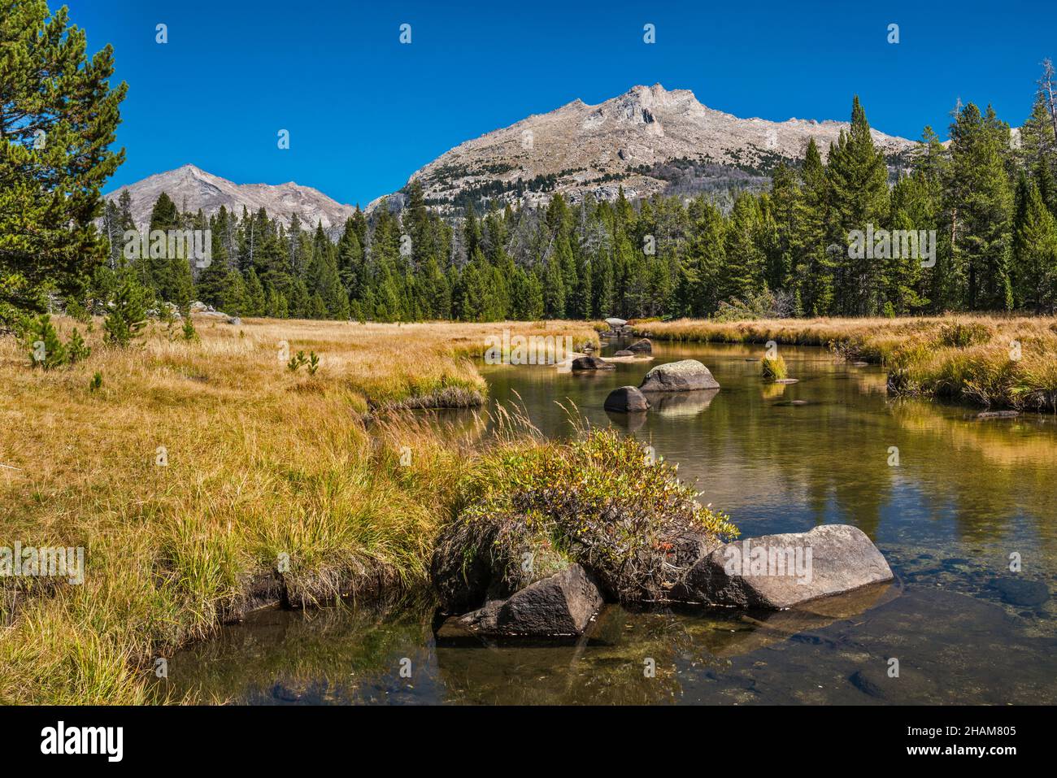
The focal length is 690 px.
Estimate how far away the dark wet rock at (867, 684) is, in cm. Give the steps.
Opposite edges: (856, 671), (882, 699)
Physical size ≈ 36.1 cm
Size in pixels = sqrt((882 - 856)^2 + (699 - 671)^2) = 38 px
Distance from the camera = focal length * physical size / size in pixels = 690 * 36.1 / 38 = 655.5 cm
